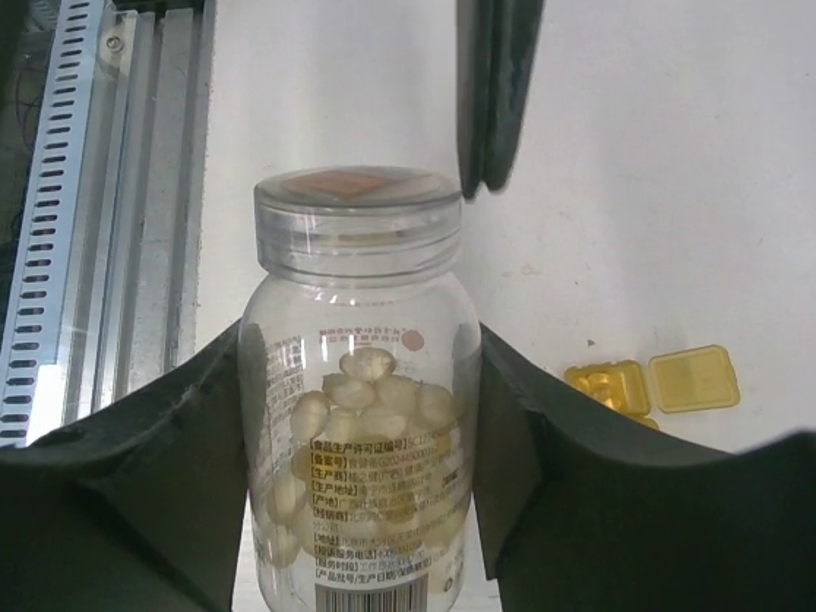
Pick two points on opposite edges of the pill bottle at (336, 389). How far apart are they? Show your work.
Real span ≈ 4.7 cm
Opposite edges: (240, 389), (477, 389)
Apparent span = 477 - 240 = 237 px
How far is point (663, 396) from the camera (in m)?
0.284
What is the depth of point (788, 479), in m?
0.038
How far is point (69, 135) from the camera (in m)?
0.401
